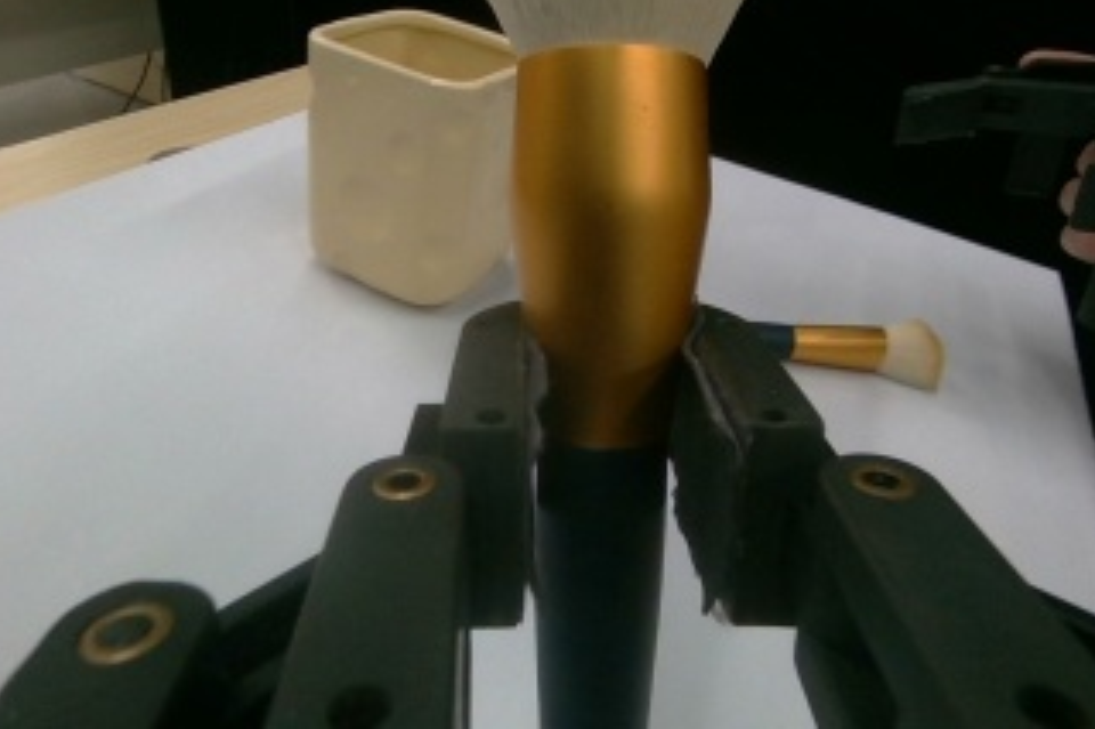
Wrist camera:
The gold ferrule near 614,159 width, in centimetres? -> 2.0
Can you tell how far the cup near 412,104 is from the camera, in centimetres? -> 28.3
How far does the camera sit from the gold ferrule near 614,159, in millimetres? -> 76
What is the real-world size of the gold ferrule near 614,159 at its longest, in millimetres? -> 43
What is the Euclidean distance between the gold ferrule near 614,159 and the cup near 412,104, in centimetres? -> 22.4
